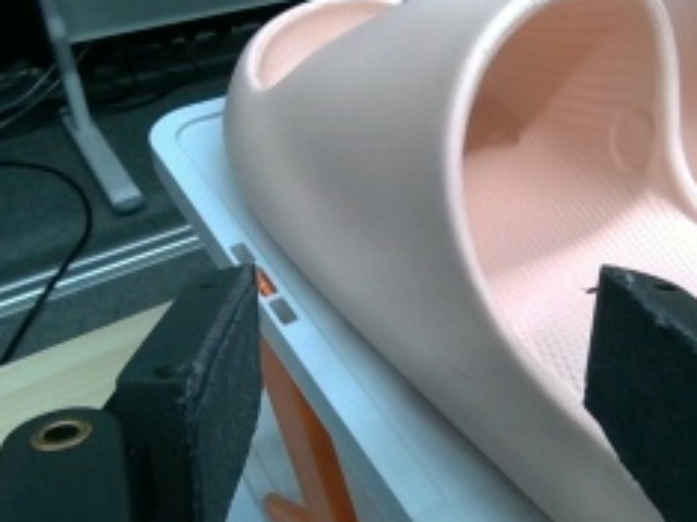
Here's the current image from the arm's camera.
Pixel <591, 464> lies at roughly 0.12 m from the camera.
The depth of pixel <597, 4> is 0.16 m.
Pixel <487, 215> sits 0.18 m from the camera.
